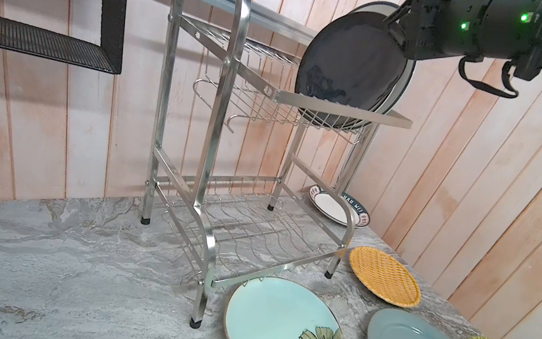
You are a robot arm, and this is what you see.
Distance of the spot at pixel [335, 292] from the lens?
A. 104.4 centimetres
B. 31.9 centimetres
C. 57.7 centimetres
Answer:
C
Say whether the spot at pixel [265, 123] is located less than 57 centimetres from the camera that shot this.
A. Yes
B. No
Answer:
B
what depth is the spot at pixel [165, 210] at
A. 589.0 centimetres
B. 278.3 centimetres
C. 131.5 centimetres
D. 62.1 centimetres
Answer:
D
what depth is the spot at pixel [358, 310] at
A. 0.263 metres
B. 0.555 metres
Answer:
B
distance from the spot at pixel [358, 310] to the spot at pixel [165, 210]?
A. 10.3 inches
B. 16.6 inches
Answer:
B
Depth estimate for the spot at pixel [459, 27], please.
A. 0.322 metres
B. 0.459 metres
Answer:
A
